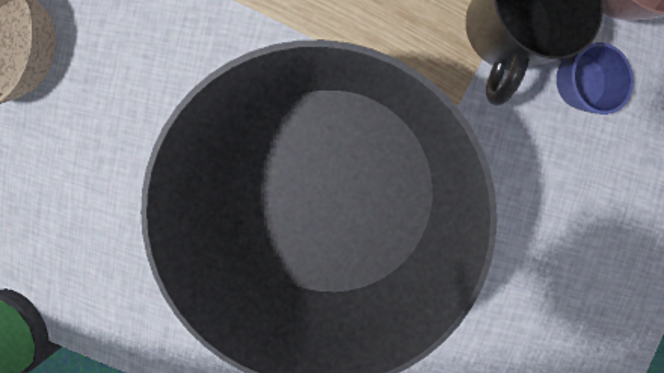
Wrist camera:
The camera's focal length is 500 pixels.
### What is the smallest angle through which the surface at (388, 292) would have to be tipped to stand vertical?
approx. 18°

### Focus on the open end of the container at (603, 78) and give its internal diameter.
approx. 48 millimeters

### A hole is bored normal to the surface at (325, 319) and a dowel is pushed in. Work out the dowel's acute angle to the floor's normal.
approx. 76°

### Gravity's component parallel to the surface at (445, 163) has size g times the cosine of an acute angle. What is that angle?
approx. 14°

